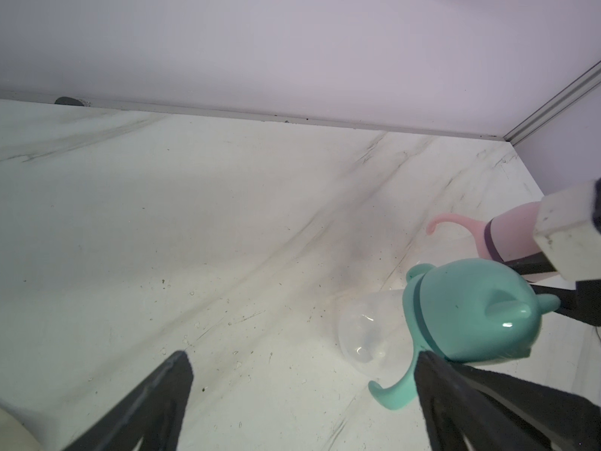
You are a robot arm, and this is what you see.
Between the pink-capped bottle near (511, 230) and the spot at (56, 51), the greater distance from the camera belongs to the spot at (56, 51).
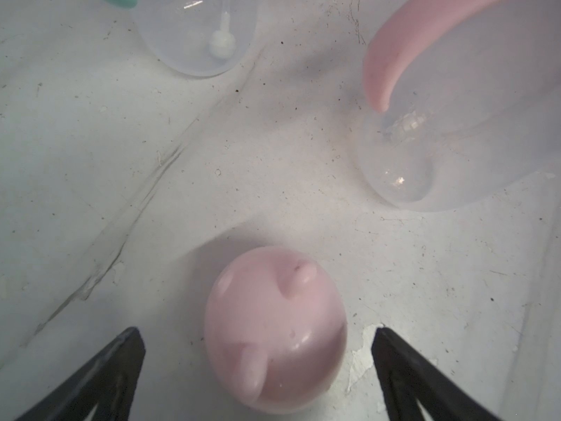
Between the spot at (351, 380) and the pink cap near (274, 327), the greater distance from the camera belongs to the spot at (351, 380).
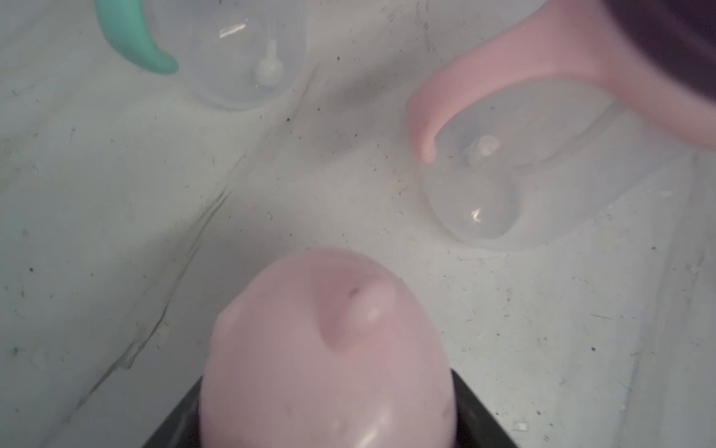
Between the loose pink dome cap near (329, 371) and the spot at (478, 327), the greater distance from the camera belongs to the spot at (478, 327).
